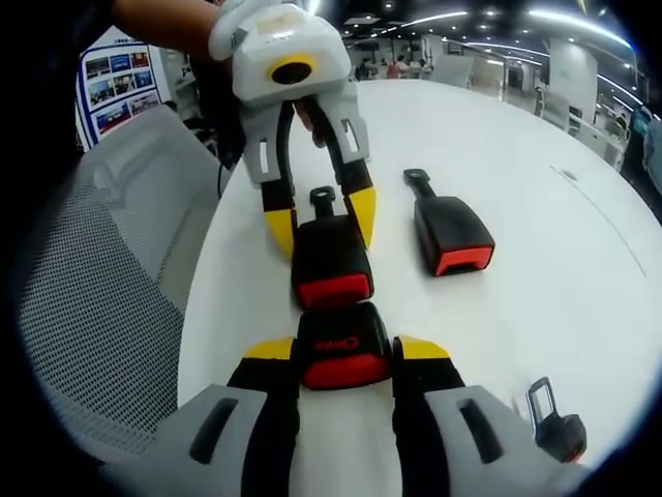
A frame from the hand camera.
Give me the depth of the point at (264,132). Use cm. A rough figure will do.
14 centimeters
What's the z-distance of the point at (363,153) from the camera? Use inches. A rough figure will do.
6 inches
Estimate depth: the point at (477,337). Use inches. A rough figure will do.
5 inches
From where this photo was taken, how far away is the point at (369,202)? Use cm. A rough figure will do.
17 centimeters
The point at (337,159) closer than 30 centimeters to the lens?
Yes
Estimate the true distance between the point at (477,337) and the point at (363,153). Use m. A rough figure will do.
0.16 meters
